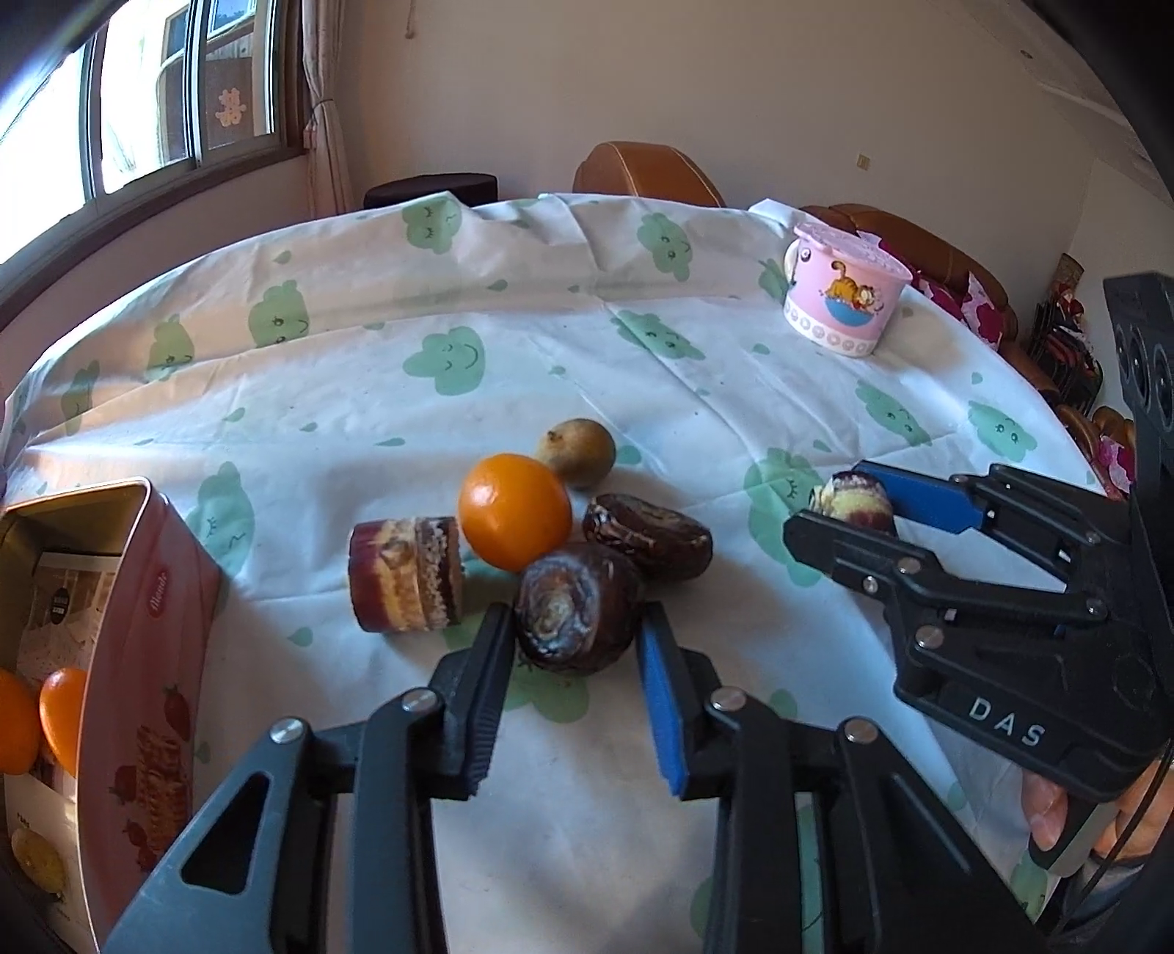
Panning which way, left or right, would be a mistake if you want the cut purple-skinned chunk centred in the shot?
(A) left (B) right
B
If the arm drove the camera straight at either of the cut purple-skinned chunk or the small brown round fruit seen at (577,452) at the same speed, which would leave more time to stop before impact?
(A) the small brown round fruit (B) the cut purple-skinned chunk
A
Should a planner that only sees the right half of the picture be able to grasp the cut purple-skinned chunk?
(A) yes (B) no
B
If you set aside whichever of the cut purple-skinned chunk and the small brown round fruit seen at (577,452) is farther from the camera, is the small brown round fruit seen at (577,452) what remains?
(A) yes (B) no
B
